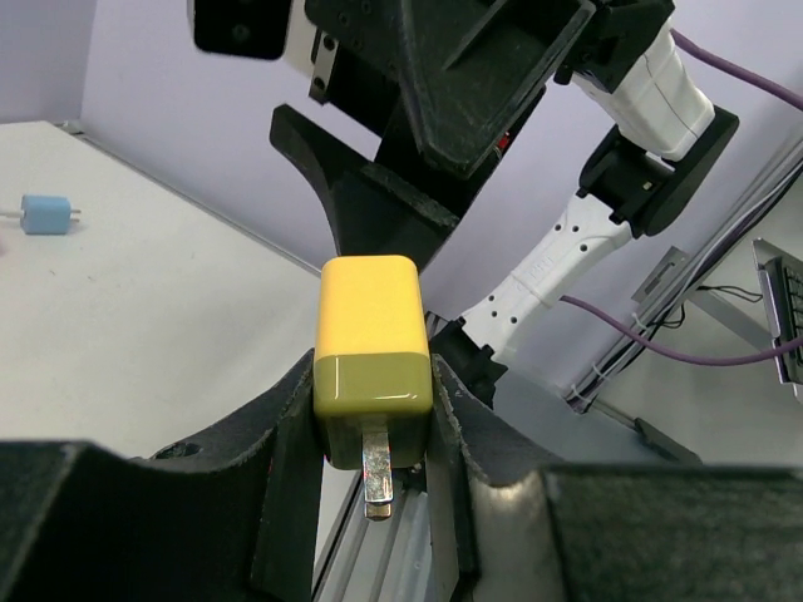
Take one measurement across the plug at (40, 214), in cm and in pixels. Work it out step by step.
Physical size ≈ 4.6 cm
Opposite edges: (40, 196), (40, 235)
Size in the image = 235 - 196 = 39 px
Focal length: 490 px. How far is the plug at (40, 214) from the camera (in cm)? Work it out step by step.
Depth = focal length × physical size / size in the image = 490 × 4.6 / 39 = 57.8 cm
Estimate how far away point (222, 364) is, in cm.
54.9
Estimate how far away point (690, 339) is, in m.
0.791
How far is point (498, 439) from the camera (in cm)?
8.5
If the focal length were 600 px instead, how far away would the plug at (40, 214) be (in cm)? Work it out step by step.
Depth = focal length × physical size / size in the image = 600 × 4.6 / 39 = 70.8 cm
